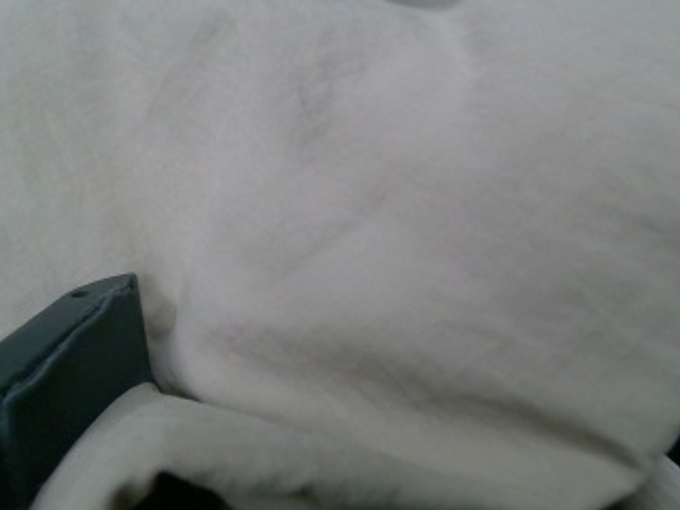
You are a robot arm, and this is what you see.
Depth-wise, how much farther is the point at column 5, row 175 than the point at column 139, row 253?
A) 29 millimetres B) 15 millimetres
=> A
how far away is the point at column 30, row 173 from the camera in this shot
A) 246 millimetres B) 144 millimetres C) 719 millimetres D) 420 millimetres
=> B
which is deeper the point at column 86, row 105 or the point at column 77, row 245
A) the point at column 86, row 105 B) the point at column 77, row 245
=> A
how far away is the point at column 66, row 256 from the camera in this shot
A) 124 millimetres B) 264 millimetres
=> A
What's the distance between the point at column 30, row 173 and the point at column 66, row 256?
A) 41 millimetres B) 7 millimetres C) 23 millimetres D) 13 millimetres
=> A
